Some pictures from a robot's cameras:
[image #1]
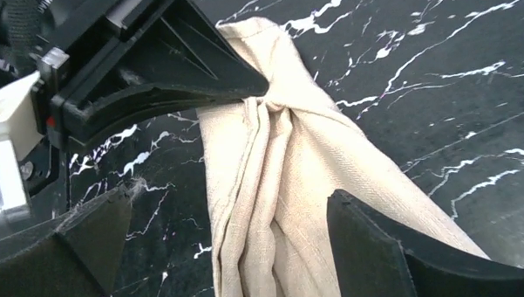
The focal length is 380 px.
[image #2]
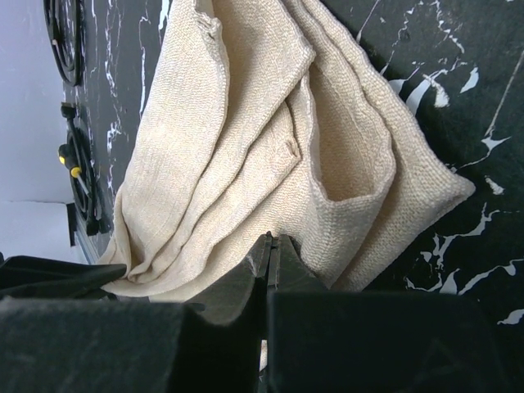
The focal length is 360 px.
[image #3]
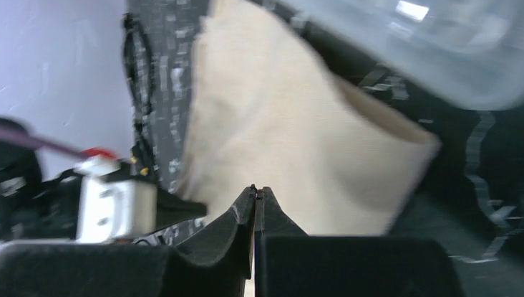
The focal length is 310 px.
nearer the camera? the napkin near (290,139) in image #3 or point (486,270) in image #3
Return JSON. {"result": "point (486,270) in image #3"}
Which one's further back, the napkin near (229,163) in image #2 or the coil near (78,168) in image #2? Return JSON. {"result": "coil"}
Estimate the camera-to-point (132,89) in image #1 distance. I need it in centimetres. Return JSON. {"result_cm": 18.7}
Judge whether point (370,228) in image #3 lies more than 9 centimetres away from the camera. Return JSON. {"result": true}
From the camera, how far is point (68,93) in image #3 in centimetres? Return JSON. {"result_cm": 59.6}
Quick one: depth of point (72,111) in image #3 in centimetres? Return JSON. {"result_cm": 61.7}
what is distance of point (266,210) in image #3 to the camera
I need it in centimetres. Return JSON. {"result_cm": 10.8}
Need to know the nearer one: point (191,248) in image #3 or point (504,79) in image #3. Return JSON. {"result": "point (191,248) in image #3"}
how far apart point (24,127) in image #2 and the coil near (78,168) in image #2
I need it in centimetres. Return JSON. {"result_cm": 16.1}
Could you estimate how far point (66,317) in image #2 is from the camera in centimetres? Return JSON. {"result_cm": 3.4}
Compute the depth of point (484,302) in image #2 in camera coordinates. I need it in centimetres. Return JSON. {"result_cm": 8.8}
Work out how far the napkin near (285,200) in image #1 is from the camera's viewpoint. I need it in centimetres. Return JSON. {"result_cm": 21.2}
